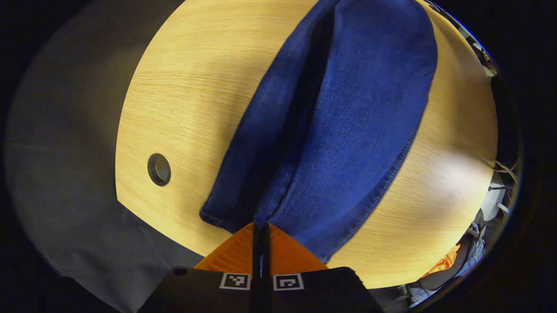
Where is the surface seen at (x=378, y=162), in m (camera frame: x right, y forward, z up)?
(0.081, 0.122, -0.005)

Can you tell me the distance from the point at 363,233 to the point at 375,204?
0.130 ft

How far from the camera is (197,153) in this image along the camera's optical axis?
158 mm

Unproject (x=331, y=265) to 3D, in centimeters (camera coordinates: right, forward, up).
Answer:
(6.3, 15.0, -13.7)

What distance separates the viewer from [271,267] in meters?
0.072

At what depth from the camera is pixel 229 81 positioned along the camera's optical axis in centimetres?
14.1

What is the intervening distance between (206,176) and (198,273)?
118mm

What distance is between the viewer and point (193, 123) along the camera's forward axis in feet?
0.505

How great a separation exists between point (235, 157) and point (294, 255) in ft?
0.330

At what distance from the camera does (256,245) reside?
100 mm

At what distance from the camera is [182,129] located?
157 millimetres

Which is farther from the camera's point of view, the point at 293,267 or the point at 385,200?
the point at 385,200

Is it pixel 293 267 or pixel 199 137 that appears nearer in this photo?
pixel 293 267

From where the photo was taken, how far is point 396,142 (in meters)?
0.116

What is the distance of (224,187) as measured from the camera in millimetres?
151

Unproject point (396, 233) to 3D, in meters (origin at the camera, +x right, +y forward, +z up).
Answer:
(0.126, 0.132, -0.090)

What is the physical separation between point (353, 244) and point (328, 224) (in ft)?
0.157

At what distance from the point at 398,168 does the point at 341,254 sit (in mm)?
114

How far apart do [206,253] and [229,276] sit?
0.545 feet

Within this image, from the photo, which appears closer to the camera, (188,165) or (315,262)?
(315,262)

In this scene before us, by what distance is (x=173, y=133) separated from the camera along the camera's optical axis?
6.30 inches
